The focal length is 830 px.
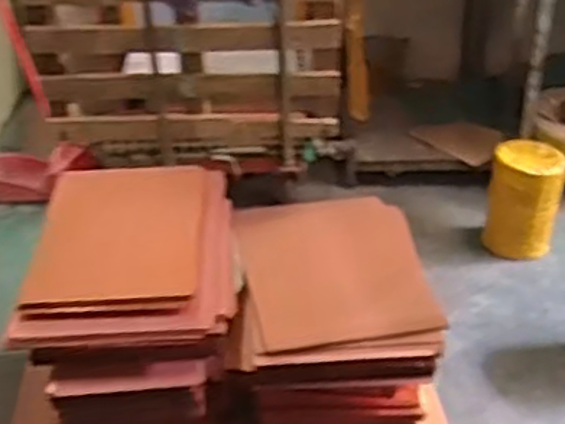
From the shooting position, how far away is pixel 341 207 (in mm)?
1989

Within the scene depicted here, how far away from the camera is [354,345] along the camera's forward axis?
1577 mm

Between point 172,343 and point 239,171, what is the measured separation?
1.235m

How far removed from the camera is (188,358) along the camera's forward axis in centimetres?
160.9

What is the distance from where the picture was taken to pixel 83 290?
1606 millimetres

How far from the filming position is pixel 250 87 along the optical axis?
9.019 ft

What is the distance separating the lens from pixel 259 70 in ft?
8.826

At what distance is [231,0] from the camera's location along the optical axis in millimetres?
2507

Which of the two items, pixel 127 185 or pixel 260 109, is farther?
pixel 260 109

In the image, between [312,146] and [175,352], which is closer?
[175,352]

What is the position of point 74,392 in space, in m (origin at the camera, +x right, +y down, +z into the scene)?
(-0.380, 0.335, 1.591)

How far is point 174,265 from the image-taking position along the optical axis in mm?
1665

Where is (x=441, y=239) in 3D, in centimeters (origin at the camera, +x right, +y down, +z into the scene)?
(54.5, 9.3, 282.1)

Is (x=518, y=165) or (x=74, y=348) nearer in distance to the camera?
(x=74, y=348)

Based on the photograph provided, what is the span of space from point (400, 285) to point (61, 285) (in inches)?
26.69

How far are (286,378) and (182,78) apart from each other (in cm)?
137.8

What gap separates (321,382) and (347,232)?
1.377 feet

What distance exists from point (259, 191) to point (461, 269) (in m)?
0.740

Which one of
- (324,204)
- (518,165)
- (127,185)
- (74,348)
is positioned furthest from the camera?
(518,165)

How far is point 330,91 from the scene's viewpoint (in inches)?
109.00

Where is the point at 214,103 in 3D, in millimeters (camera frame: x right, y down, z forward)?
(-215, -350, 2791)

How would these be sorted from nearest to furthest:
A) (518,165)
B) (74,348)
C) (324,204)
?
1. (74,348)
2. (324,204)
3. (518,165)

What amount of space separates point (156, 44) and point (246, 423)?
54.21 inches
